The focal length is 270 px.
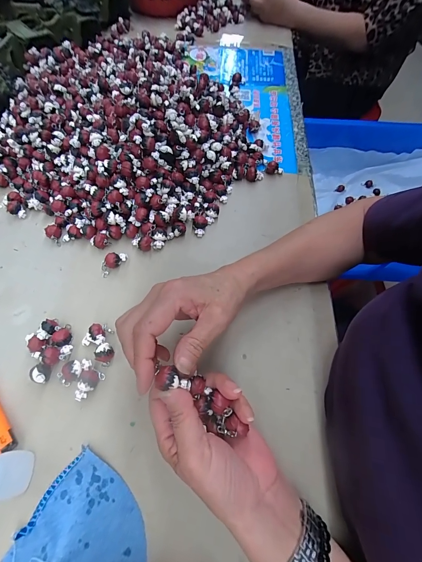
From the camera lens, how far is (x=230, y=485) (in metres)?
0.205

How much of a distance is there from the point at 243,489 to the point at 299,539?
0.056m

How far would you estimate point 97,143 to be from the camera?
34.9 centimetres

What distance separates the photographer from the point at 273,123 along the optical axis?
508 millimetres

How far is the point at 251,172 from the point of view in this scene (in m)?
0.427

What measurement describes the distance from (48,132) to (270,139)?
37.2cm

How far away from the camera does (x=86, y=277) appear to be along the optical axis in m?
0.353

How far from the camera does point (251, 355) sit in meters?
0.319

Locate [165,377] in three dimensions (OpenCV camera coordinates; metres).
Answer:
(-0.036, 0.075, 0.214)

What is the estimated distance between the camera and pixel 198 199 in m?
0.389

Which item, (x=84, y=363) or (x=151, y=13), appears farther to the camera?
(x=151, y=13)

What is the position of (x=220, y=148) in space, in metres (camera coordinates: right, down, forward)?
(0.013, -0.197, 0.401)

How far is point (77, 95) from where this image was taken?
44.2 centimetres

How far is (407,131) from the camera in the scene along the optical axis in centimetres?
73.2

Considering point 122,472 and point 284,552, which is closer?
point 284,552

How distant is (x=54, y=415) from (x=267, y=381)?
0.749 ft

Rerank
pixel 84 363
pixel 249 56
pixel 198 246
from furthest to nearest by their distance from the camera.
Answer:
pixel 249 56 → pixel 198 246 → pixel 84 363

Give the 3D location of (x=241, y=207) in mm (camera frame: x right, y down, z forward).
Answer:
(45, -112, 415)

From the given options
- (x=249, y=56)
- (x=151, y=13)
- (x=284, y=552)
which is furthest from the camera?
(x=151, y=13)

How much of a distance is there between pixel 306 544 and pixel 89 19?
86.2cm

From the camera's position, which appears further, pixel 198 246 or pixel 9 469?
pixel 198 246

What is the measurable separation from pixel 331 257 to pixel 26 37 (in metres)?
0.678

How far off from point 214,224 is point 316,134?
535mm
